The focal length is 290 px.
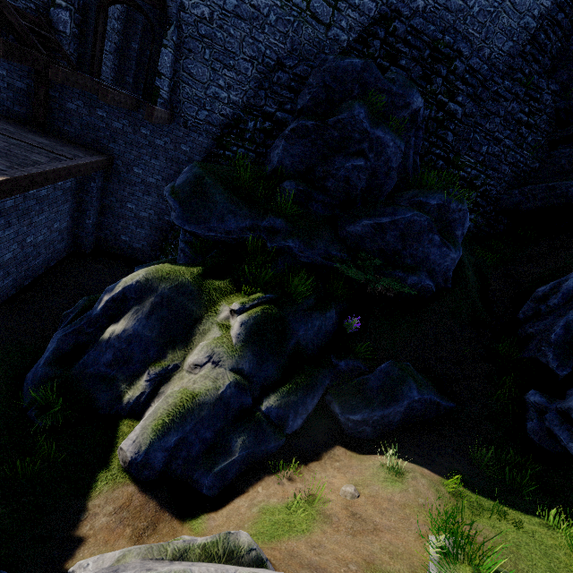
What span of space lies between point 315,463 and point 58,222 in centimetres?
1114

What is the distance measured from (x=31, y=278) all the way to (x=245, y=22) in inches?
447

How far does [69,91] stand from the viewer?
10.0m

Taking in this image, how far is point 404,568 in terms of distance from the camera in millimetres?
3709

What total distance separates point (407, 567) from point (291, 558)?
4.97ft

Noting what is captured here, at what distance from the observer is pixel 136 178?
38.2ft

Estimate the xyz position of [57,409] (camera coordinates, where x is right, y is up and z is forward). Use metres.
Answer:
(-4.52, -2.43, 5.66)

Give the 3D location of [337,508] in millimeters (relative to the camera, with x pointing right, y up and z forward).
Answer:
(908, -3906, 5051)

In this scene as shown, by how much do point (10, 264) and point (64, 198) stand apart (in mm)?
3033

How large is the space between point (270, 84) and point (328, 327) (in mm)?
9412

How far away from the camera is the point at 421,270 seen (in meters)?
9.32

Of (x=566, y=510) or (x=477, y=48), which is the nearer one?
(x=566, y=510)

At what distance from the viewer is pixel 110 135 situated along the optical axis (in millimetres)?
10836

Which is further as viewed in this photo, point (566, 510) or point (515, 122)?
point (515, 122)

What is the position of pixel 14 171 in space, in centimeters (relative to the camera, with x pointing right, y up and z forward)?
(-589, 250, 621)

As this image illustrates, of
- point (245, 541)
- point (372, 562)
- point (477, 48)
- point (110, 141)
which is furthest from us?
point (477, 48)

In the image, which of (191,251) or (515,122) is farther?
(515,122)

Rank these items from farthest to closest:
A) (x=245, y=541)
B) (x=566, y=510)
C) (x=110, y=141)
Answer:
1. (x=110, y=141)
2. (x=566, y=510)
3. (x=245, y=541)

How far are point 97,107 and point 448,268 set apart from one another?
13.7 metres

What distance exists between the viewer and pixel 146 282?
646 centimetres

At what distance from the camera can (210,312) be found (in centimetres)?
684

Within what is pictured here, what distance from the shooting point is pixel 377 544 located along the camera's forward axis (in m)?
4.13

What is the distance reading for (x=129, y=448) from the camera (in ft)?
17.0
